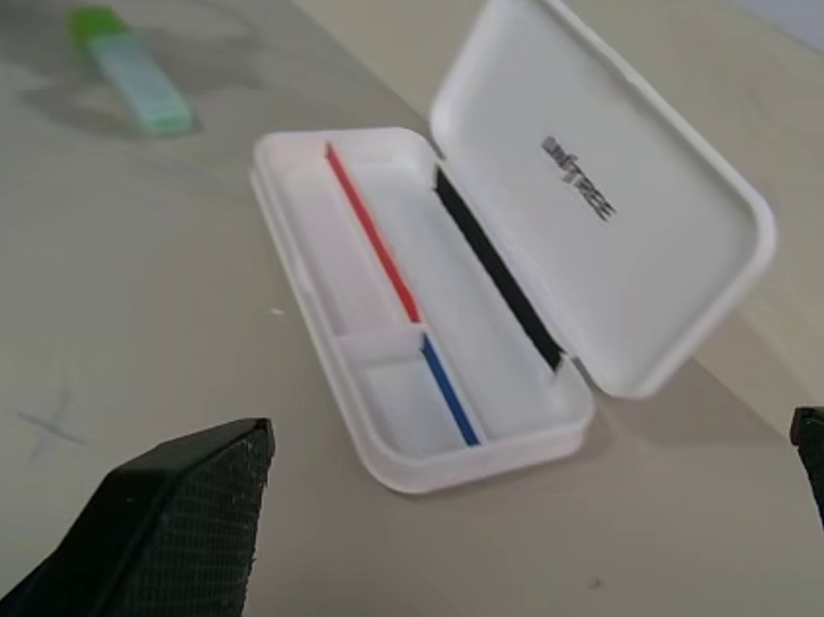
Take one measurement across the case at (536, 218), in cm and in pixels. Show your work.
Real span: about 15.9 cm
Edges: (322, 358), (685, 121)
Span in pixels = sqrt((685 - 322)^2 + (358 - 121)^2) = 434 px
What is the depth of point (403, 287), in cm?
32.6
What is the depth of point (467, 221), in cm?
35.9
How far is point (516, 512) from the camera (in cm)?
25.8
